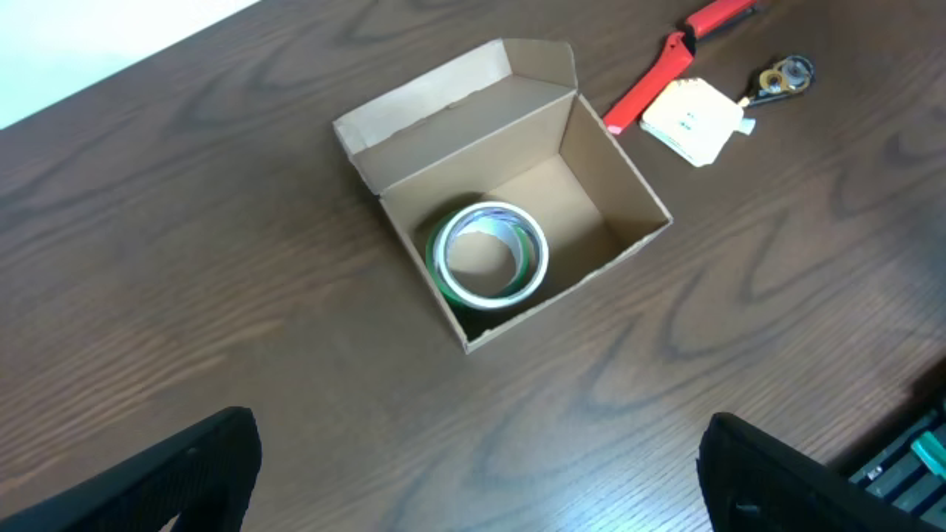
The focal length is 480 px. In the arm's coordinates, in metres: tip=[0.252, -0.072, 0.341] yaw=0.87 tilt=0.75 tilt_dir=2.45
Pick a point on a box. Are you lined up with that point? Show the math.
Box: at (488, 132)
Spot straight below the gripper: (474, 417)
Error right in the image: about 0.010 m
Error up in the image: about 0.230 m
Image right, in the arm's axes = (cos(yaw), sin(yaw)) = (cos(0.87), sin(0.87)) = (0.645, 0.764)
Image up, in the arm's axes = (-sin(yaw), cos(yaw)) = (-0.764, 0.645)
Move = error right * image right + error up * image up = 0.010 * (0.645, 0.764) + 0.230 * (-0.764, 0.645) = (-0.169, 0.156) m
Goal = tip + move = (0.252, -0.072) + (-0.169, 0.156) = (0.083, 0.084) m
Length of the move = sqrt((-0.169)^2 + 0.156^2) = 0.230 m
Lined up (within 0.02 m)? 0.230 >= 0.02, so no
